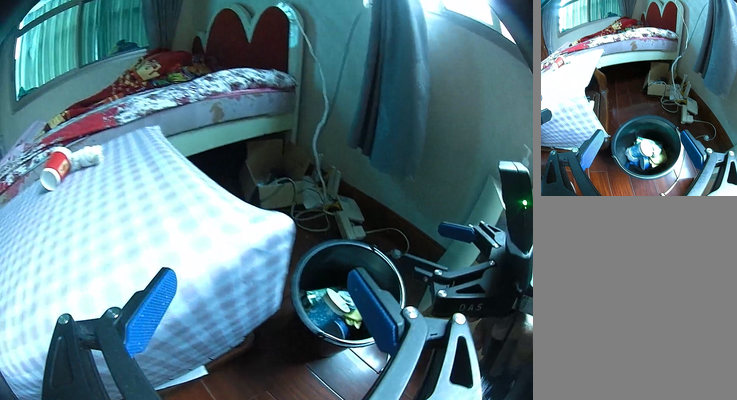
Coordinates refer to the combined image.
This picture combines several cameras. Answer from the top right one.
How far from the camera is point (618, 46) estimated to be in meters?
0.63

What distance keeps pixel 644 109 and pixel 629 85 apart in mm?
364

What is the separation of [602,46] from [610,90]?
0.44 m

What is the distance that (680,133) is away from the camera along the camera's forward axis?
28.6cm

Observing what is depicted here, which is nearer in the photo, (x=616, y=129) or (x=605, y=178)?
(x=605, y=178)

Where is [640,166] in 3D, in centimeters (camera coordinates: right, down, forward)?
(0.5, 33.3, 36.3)

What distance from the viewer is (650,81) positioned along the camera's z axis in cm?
94.7

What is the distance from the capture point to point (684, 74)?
2.563 ft

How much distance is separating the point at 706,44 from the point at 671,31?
0.44 metres

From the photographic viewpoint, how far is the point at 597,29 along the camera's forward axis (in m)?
1.44

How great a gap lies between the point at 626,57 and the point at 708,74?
2.032 ft

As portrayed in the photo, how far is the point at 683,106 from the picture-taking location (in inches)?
24.21

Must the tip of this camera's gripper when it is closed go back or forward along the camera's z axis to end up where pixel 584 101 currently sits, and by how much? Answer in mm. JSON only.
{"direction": "forward", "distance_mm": 59}

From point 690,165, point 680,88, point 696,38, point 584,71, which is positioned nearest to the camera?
point 584,71

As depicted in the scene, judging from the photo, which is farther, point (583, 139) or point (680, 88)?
point (680, 88)

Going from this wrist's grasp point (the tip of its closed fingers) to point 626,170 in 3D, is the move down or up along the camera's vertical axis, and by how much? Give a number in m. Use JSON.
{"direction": "down", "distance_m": 0.159}

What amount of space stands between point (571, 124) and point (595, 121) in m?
0.09

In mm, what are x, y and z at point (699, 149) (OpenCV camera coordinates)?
(54, 45, 61)

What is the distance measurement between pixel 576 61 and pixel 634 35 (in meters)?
0.49

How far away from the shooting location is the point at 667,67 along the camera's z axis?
2.926 feet

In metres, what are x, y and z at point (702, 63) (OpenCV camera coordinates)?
(0.368, -0.211, 0.429)

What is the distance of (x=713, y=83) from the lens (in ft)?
1.15

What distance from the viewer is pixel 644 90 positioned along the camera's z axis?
825mm

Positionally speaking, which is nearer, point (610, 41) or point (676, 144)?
point (676, 144)

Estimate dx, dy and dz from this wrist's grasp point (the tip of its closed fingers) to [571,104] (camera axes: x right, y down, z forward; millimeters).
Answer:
(-168, -31, 53)

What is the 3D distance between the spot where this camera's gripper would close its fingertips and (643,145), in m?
0.23

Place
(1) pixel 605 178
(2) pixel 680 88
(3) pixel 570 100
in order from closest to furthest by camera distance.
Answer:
(3) pixel 570 100 → (1) pixel 605 178 → (2) pixel 680 88
